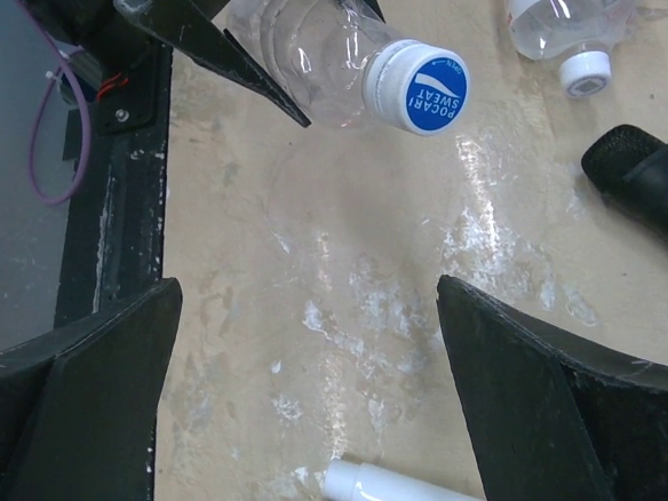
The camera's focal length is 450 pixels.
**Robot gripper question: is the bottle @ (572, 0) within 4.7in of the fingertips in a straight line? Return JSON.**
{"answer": false}

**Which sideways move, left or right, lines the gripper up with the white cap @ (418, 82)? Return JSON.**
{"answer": "right"}

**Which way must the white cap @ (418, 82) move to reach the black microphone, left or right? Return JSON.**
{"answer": "right"}

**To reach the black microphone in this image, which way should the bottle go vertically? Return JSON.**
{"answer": "down"}

